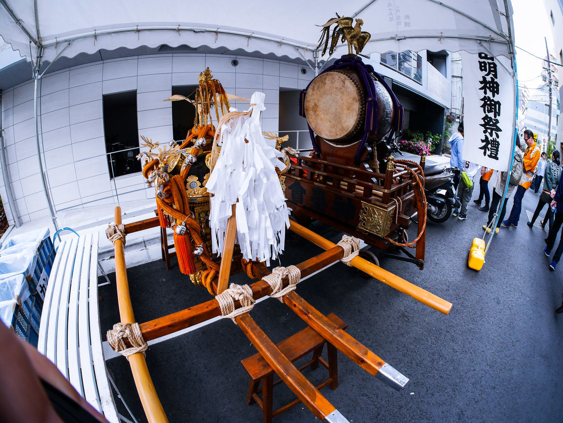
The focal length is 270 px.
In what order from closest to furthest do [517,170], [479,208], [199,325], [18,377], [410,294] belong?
[18,377] < [410,294] < [199,325] < [517,170] < [479,208]

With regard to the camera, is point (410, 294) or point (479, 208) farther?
point (479, 208)

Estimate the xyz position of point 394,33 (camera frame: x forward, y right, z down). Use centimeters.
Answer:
(495, 207, -326)

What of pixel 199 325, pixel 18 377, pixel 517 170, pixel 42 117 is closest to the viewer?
pixel 18 377

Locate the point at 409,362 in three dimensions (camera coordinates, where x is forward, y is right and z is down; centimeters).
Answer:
(252, 119, 140)

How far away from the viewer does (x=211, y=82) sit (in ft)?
7.39

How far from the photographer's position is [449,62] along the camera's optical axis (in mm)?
16750

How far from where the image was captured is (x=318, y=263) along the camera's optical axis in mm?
2244

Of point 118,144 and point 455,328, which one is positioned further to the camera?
point 118,144

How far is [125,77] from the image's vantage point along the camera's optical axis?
153 inches

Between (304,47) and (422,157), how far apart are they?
341cm

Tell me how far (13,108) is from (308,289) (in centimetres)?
428

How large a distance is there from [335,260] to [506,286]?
2862 mm

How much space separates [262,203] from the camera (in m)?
2.12

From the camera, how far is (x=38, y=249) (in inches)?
109

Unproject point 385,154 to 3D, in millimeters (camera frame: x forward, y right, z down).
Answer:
(4086, 1571, -864)

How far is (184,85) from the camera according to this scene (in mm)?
4352

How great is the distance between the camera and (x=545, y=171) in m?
4.72

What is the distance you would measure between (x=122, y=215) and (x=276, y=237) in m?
3.73

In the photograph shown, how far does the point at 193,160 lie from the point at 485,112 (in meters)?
4.20

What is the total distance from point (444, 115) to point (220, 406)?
17.6m

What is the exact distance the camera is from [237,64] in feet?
15.9

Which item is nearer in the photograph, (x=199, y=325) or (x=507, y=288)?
(x=199, y=325)
